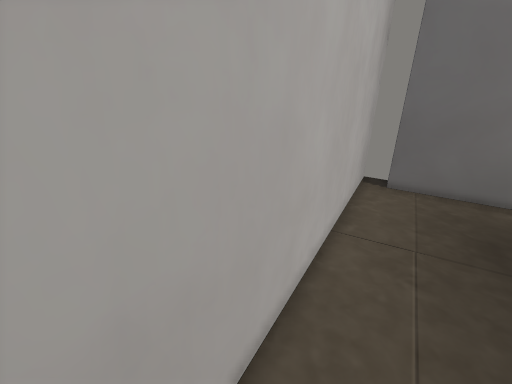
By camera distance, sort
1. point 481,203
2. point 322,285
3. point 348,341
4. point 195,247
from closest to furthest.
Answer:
point 195,247
point 348,341
point 322,285
point 481,203

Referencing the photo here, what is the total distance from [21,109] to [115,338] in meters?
0.130

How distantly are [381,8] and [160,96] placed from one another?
865 millimetres

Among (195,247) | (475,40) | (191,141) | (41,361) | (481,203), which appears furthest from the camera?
(481,203)

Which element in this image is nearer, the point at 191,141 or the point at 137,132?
the point at 137,132

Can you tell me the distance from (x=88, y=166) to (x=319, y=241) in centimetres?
57.8

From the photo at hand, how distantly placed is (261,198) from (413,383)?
0.311m

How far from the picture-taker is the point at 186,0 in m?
0.162

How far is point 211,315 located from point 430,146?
1028 mm

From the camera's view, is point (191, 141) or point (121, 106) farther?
point (191, 141)

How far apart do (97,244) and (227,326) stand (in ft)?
0.654

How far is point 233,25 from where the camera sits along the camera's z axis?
0.676 ft

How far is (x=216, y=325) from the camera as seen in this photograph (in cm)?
27.5

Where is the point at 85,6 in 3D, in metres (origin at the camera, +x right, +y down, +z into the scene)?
(-0.069, -0.075, 0.116)

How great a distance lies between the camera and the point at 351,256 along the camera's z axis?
25.18 inches

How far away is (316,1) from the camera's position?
0.342 meters

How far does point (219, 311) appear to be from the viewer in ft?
0.902

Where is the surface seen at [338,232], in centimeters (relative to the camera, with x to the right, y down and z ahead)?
(21.5, 10.6, 74.5)

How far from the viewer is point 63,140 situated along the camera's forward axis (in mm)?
118

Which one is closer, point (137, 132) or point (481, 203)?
point (137, 132)

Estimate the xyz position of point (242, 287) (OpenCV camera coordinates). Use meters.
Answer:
(-0.015, 0.104, 0.313)

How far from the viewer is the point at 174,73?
6.50 inches

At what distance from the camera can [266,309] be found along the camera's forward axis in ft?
1.322
